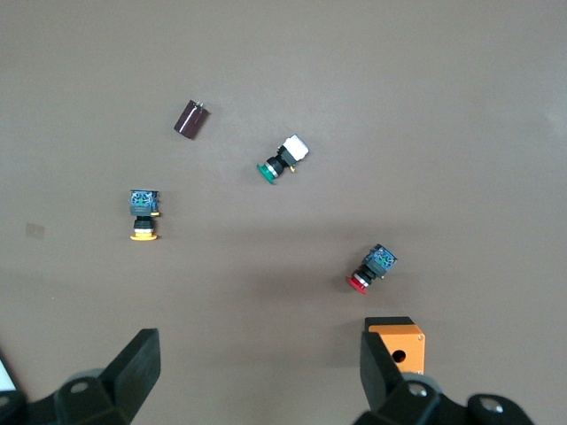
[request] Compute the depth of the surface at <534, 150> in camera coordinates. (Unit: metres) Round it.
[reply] Close to 0.53 metres.
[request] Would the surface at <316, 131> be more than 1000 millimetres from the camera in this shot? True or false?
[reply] False.
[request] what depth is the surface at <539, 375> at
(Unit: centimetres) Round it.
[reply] Depth: 58 centimetres.
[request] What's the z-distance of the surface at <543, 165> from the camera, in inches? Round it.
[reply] The depth is 21 inches.
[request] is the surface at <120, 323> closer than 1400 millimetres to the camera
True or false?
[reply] True.
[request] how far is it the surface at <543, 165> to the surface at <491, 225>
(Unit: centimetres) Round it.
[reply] About 12 centimetres.
